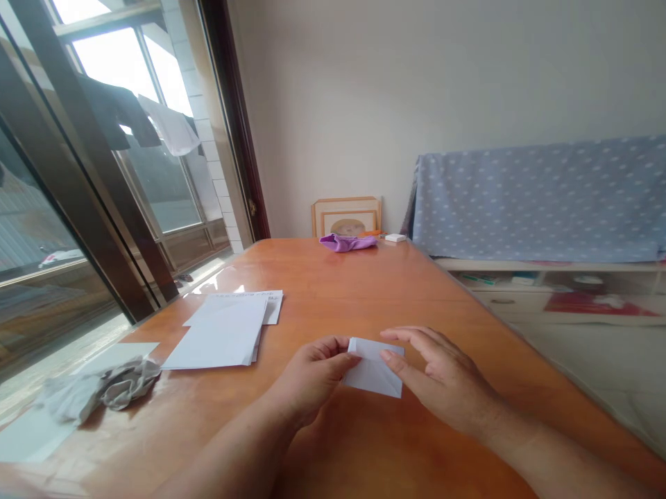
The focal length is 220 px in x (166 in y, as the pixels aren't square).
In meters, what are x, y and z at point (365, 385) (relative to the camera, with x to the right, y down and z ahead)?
(0.040, 0.233, 0.284)

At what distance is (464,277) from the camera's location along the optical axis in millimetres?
1561

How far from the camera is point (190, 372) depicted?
33.5 centimetres

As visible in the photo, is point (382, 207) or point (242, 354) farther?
point (382, 207)

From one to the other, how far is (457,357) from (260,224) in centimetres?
137.6

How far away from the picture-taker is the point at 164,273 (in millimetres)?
657

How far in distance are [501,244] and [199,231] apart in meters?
3.353

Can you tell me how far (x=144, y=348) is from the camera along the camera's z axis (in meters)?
0.386

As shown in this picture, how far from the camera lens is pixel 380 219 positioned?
1664 mm

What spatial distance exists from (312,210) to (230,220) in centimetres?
59.0

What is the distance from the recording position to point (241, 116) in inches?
45.36

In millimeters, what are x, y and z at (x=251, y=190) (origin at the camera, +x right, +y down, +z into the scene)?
(-500, -480, 1312)

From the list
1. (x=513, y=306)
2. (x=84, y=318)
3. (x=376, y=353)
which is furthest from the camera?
(x=84, y=318)

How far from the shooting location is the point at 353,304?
549mm

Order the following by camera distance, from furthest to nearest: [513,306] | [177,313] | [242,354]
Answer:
[513,306], [177,313], [242,354]

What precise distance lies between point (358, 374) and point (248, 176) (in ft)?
4.484

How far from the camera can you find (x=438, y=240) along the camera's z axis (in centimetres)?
146.7

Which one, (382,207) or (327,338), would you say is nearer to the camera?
(327,338)

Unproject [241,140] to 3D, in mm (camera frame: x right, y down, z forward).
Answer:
(-507, -799, 1196)

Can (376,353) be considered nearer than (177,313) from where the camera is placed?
Yes

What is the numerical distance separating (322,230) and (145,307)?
1.243 m

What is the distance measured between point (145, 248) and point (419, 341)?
74.9 cm

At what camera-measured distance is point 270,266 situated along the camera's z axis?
0.863 meters
